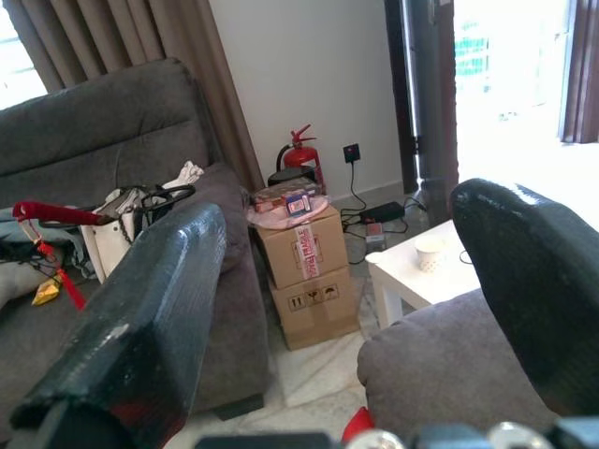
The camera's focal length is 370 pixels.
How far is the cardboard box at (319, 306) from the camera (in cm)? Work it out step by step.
Physical size ≈ 23.8 cm
Endpoints: (279, 317), (355, 297)
Size in the image = √((355 - 279)² + (317 - 297)²) = 79 px
Distance from the camera = focal length × physical size / size in the image = 370 × 23.8 / 79 = 111.5 cm
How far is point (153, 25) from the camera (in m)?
1.39
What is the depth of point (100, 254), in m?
0.93
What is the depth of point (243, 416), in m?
1.02
